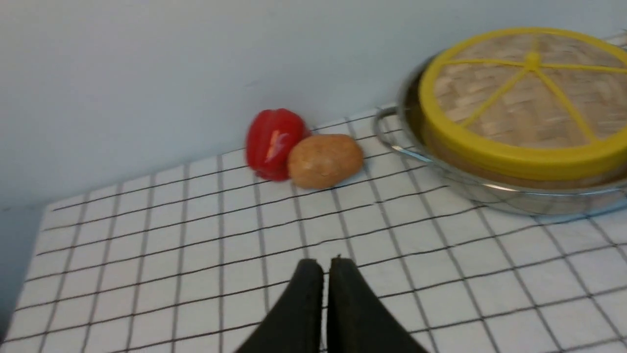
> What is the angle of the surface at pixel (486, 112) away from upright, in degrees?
~79°
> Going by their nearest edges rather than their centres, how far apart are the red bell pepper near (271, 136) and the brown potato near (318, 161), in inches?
~0.5 inches
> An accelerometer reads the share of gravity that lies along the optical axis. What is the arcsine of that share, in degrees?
~44°
